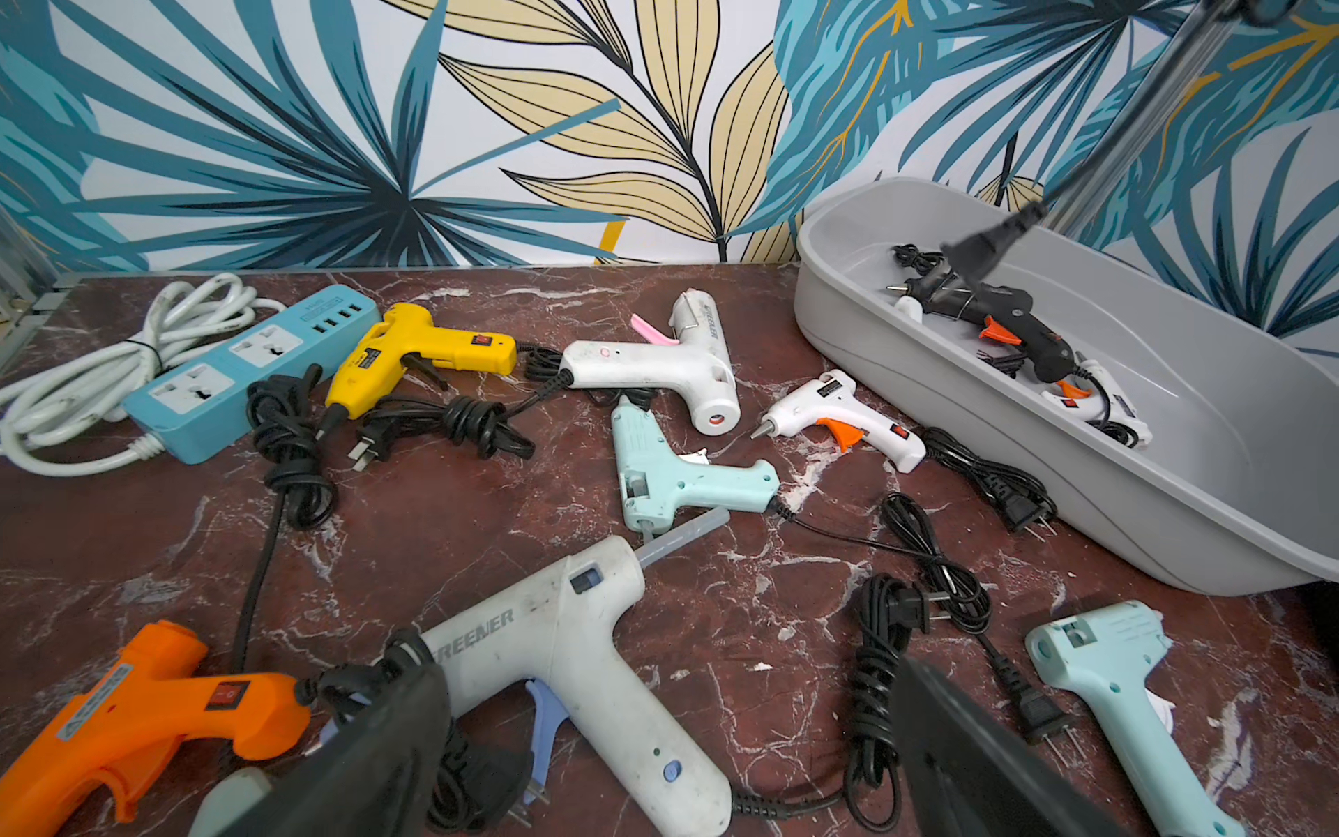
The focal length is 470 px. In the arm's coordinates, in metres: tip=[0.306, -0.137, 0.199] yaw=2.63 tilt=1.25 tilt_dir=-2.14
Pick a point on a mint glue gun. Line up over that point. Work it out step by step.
Mint glue gun: at (1095, 655)
Where the gripper would land: (596, 811)
Offset right in the picture ≈ 0.300 m
Offset up in the picture ≈ 0.073 m
Picture right, in the arm's axes = (cos(yaw), sin(yaw)) = (cos(2.63), sin(2.63)) = (-0.872, 0.490)
Picture up, in the arm's axes = (-sin(yaw), cos(yaw)) = (-0.490, -0.872)
Move = offset right · picture right + offset up · picture up = 0.300 · (-0.872, 0.490) + 0.073 · (-0.490, -0.872) = (-0.297, 0.083) m
New position = tip + move = (0.306, -0.137) + (-0.297, 0.083) = (0.009, -0.054) m
Distance to move = √((-0.297)² + 0.083²) = 0.308 m
Lined up before the move (within 0.02 m)? 0.308 ≥ 0.02, so no
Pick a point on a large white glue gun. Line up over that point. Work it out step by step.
Large white glue gun: at (541, 632)
Where the gripper would land: (596, 811)
Offset right in the picture ≈ -0.039 m
Offset up in the picture ≈ 0.063 m
Picture right, in the arm's axes = (cos(yaw), sin(yaw)) = (cos(2.63), sin(2.63)) = (-0.872, 0.490)
Picture up, in the arm's axes = (-sin(yaw), cos(yaw)) = (-0.490, -0.872)
Move = offset right · picture right + offset up · picture up = -0.039 · (-0.872, 0.490) + 0.063 · (-0.490, -0.872) = (0.003, -0.074) m
New position = tip + move = (0.306, -0.137) + (0.003, -0.074) = (0.309, -0.211) m
Distance to move = √(0.003² + (-0.074)²) = 0.074 m
Lined up before the move (within 0.02 m)? 0.074 ≥ 0.02, so no
